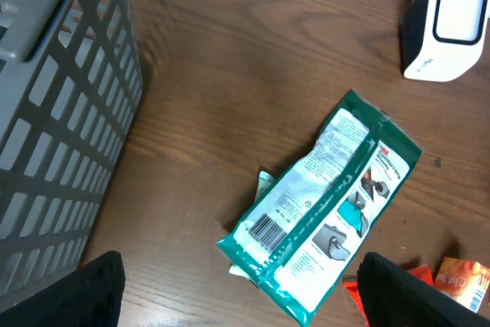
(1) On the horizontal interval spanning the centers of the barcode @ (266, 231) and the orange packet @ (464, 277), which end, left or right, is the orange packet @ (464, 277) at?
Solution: right
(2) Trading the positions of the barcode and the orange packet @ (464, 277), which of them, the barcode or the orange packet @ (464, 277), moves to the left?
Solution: the orange packet
